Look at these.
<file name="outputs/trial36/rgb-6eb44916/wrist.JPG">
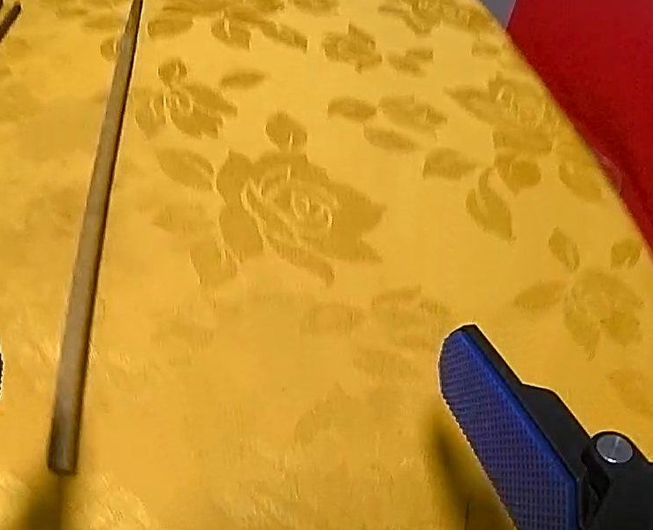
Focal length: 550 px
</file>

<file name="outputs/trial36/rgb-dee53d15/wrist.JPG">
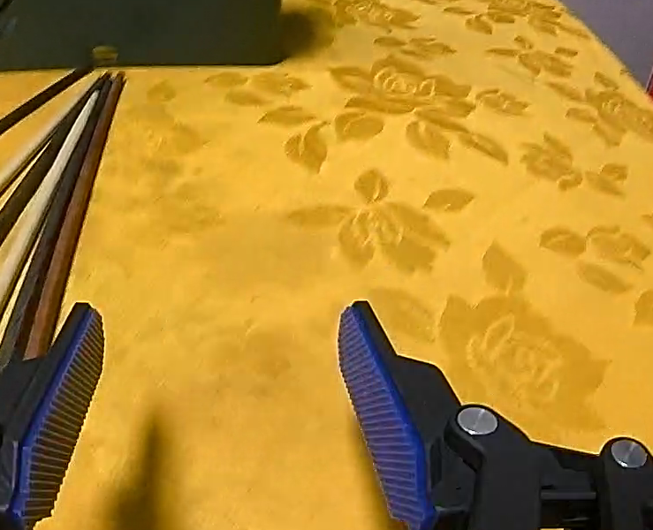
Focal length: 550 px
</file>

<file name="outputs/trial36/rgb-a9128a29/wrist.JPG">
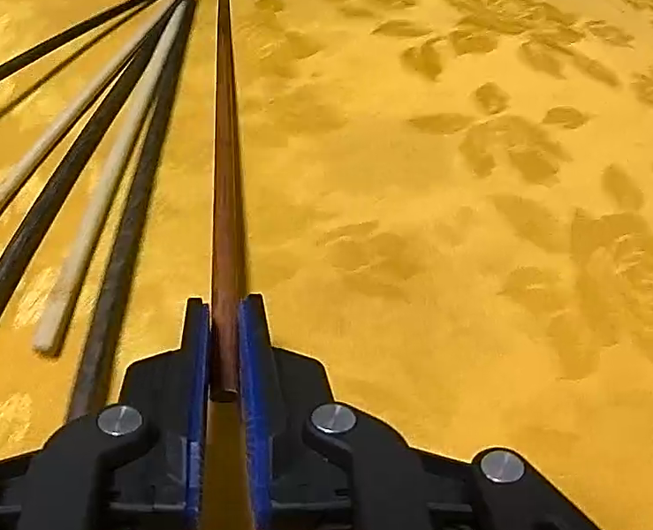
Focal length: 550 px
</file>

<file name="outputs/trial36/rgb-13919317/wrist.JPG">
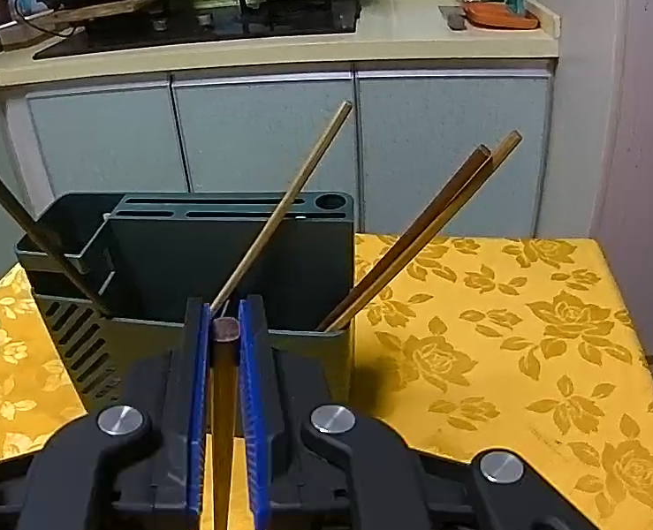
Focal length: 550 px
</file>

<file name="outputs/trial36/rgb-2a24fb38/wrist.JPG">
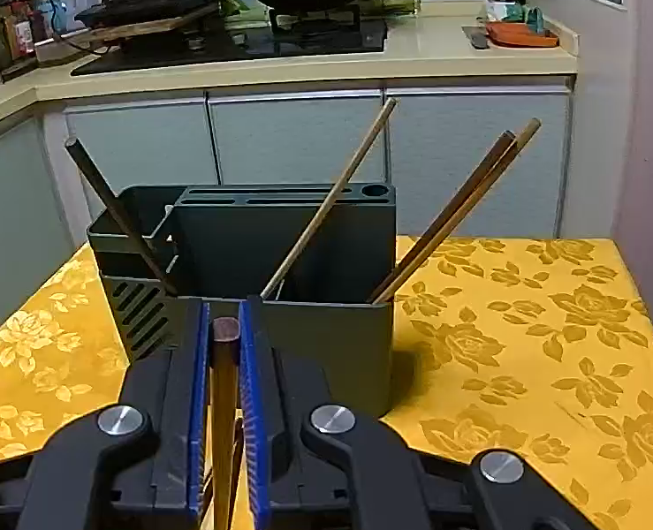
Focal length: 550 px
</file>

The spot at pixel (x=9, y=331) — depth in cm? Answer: 51.0 cm
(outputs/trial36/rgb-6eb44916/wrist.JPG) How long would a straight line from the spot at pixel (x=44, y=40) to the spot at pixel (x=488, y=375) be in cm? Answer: 26.8 cm
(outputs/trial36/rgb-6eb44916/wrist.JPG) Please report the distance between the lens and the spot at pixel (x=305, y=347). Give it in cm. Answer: 16.7 cm
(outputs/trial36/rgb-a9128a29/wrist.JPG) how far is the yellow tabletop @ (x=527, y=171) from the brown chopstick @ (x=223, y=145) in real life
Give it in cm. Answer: 11.0 cm
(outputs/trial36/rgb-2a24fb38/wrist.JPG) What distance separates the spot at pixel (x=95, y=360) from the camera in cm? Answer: 47.7 cm
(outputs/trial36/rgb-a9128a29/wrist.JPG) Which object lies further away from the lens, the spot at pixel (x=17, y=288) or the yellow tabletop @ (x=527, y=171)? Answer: the yellow tabletop @ (x=527, y=171)
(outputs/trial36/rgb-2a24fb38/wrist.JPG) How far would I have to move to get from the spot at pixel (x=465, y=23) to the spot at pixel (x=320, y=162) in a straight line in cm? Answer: 56.4 cm
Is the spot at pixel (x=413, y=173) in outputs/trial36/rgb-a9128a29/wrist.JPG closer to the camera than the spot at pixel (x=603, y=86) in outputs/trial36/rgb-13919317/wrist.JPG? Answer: yes
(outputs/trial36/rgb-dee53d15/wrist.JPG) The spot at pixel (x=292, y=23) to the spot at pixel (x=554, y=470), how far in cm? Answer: 33.3 cm
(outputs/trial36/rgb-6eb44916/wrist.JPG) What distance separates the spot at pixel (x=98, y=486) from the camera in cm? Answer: 12.9 cm
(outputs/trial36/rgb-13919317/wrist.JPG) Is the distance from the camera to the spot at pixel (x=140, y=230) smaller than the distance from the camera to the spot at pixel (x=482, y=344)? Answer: yes
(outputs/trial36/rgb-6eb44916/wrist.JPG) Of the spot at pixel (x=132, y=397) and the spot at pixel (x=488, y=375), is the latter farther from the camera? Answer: no
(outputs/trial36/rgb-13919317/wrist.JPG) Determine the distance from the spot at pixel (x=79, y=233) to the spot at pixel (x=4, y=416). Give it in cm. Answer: 17.7 cm
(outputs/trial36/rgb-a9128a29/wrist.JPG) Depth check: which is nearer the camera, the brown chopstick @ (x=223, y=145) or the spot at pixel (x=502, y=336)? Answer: the spot at pixel (x=502, y=336)
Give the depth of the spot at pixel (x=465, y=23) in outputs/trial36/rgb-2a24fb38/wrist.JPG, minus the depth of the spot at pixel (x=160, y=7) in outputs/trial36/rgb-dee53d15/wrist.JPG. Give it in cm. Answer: 99.6 cm
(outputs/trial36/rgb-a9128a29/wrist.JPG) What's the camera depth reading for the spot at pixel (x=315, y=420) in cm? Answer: 8.3 cm
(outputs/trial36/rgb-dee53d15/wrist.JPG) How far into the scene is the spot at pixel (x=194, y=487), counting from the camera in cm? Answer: 13.9 cm
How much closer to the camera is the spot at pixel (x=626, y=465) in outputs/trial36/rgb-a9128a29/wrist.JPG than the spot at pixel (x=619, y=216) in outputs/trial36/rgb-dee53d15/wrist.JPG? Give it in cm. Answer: 10.8 cm
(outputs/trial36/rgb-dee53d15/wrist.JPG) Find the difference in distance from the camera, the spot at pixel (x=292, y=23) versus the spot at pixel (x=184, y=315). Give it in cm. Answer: 16.4 cm
